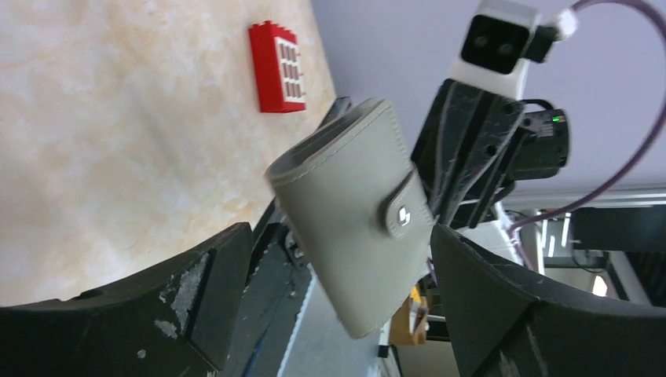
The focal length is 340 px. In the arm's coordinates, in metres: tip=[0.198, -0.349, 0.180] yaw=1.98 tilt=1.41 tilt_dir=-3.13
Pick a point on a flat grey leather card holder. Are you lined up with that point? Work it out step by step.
Flat grey leather card holder: at (345, 196)
Going straight down, the gripper lands at: (338, 232)
Offset right in the picture ~ -0.007 m, after correcting for the viewing angle (in raw pixels, the point is right of the landing spot)
Offset up in the picture ~ 0.014 m
Picture right, in the arm's axes = (cos(yaw), sin(yaw)) = (cos(1.98), sin(1.98)) = (-0.398, 0.917)
Picture up, in the arm's axes = (-sin(yaw), cos(yaw)) = (-0.917, -0.398)
Move = offset right * picture right + offset up * picture up = -0.007 * (-0.398, 0.917) + 0.014 * (-0.917, -0.398) = (-0.010, -0.012) m
New position = tip + move = (0.198, -0.349) + (-0.010, -0.012) = (0.188, -0.361) m
Distance to move = sqrt((-0.010)**2 + (-0.012)**2) = 0.016 m
Lined up (within 0.02 m)? 0.016 < 0.02, so yes
